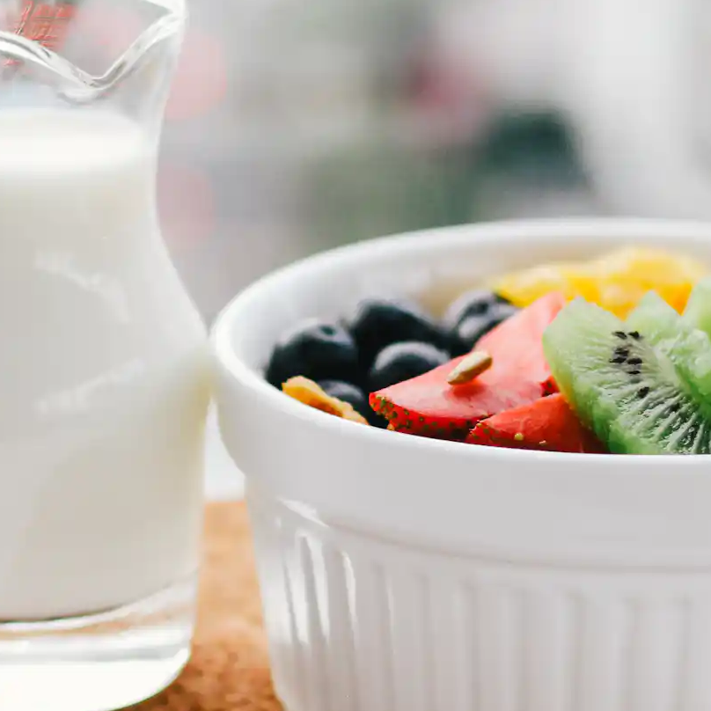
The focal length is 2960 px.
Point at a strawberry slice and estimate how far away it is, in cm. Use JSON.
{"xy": [487, 389], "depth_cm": 47.1}
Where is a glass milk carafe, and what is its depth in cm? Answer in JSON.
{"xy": [25, 355], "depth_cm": 48.0}
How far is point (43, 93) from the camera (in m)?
0.485
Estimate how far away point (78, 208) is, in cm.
48.4
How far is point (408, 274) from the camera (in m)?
0.549
